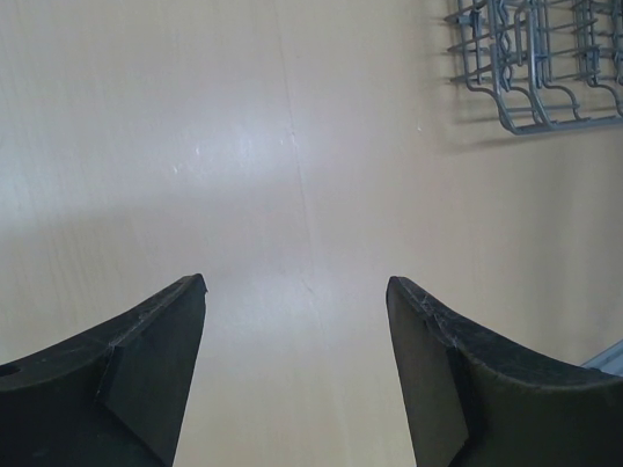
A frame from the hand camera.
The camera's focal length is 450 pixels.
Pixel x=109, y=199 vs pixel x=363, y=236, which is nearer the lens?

Pixel x=109, y=199, by the look of it.

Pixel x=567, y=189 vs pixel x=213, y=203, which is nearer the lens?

Pixel x=213, y=203, by the look of it.

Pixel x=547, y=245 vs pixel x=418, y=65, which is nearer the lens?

Pixel x=418, y=65, by the look of it.

